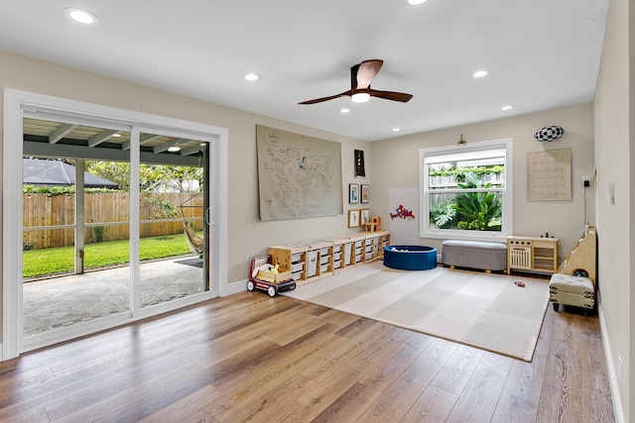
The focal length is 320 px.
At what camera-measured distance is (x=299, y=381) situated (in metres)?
2.13

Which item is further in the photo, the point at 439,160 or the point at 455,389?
the point at 439,160

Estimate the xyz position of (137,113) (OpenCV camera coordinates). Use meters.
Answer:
(-1.85, -1.01, 3.28)

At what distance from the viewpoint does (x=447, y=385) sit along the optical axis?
208 centimetres

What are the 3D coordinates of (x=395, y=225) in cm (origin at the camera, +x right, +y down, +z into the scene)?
(159, 28, 654)

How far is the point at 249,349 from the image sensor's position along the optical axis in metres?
2.61

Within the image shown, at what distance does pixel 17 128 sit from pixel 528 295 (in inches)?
215

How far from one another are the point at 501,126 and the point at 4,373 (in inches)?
254

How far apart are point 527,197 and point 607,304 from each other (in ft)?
9.27

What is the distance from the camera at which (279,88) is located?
11.8ft

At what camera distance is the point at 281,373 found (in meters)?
2.23

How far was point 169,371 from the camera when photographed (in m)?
2.28

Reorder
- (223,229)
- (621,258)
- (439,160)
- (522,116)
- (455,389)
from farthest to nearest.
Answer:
1. (439,160)
2. (522,116)
3. (223,229)
4. (455,389)
5. (621,258)

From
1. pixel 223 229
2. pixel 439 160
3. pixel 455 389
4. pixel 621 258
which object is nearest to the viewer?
pixel 621 258

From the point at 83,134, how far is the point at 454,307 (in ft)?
13.8

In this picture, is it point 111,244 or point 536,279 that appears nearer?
point 111,244

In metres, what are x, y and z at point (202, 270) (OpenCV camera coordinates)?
(-1.46, 0.76, 4.08)

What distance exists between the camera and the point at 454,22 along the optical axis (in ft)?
7.48

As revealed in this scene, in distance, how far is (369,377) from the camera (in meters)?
2.18

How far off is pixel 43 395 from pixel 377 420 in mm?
2071

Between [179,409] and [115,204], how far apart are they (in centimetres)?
230

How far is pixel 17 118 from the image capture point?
8.47ft

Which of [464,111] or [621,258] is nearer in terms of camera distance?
[621,258]
